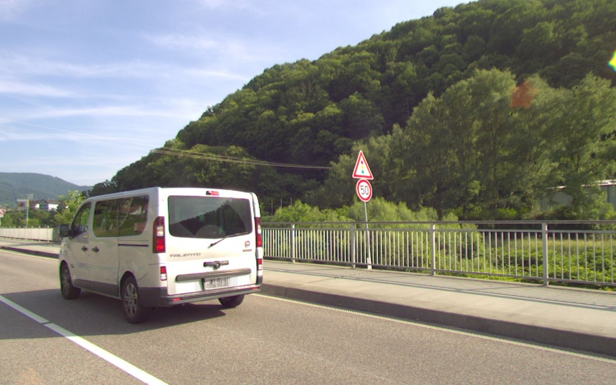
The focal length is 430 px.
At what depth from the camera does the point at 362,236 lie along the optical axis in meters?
10.9

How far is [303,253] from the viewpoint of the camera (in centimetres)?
618

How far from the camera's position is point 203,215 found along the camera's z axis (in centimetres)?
511

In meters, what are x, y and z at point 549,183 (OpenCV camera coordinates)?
(34.43, -1.34, 59.21)

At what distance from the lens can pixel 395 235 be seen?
10.0 meters

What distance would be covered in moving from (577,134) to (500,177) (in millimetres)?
12272

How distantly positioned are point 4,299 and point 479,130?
232ft

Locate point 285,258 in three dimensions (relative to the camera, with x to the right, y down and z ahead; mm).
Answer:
(-303, 878, 5879)

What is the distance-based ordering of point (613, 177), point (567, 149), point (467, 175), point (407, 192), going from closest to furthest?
point (613, 177)
point (567, 149)
point (467, 175)
point (407, 192)

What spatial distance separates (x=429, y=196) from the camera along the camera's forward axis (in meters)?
73.4

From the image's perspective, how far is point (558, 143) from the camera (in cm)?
6890

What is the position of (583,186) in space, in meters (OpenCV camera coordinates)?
(38.21, -0.84, 57.29)

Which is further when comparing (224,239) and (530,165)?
(530,165)

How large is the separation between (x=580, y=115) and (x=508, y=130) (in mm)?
9972

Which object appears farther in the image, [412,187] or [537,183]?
[412,187]

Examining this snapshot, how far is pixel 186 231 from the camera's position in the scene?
5197 millimetres

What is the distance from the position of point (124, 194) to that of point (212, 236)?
7.80ft

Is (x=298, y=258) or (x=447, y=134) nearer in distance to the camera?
(x=298, y=258)

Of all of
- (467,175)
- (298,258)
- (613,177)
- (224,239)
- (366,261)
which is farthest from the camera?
(467,175)

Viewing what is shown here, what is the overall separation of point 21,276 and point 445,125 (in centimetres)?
6981

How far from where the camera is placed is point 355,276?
9.61 metres

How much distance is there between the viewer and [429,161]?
2840 inches

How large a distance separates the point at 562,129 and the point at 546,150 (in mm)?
3424
